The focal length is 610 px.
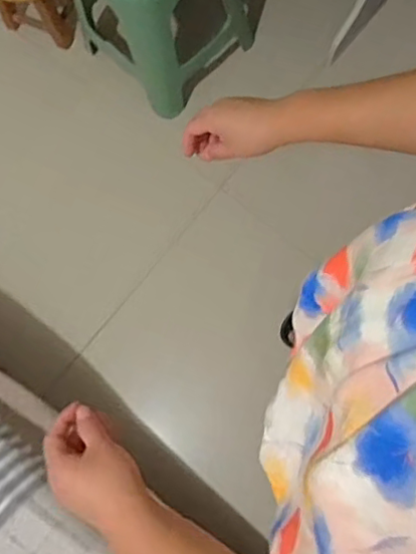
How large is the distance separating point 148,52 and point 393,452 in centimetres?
124.1

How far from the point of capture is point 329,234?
140.8 centimetres

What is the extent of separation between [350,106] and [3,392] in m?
0.912

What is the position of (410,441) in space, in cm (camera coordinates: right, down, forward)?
(9.8, 7.8, 29.9)

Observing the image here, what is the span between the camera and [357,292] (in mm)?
372

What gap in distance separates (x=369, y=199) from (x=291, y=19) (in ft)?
1.833

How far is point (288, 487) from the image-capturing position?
0.504m

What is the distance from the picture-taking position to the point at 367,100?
20.86 inches

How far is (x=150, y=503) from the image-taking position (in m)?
0.542

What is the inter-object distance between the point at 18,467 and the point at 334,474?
847 millimetres

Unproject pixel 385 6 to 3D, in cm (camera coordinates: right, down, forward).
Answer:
(48.0, -73.4, 152.9)

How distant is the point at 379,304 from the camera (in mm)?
349

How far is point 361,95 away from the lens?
53.6cm

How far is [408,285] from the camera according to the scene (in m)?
0.331

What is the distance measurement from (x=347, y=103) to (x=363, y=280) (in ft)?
0.797

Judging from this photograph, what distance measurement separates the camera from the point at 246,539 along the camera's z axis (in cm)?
137.1

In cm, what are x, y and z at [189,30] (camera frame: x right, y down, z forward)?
(-4.3, -57.0, 135.1)
